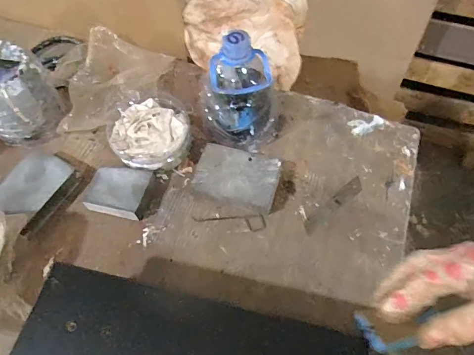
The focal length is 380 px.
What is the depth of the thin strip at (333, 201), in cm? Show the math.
Opposite edges: (305, 228), (360, 181)
Actual span ≈ 8.7 cm
Apparent span = √((360 - 305)² + (228 - 181)²) = 72 px
Depth = focal length · actual span / apparent span = 380 · 8.7 / 72 = 45.9 cm
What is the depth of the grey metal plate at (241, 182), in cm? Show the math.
Opposite edges: (196, 165), (276, 188)
Actual span ≈ 10.3 cm
Apparent span = √((276 - 196)² + (188 - 165)²) = 83 px
Depth = focal length · actual span / apparent span = 380 · 10.3 / 83 = 47.2 cm
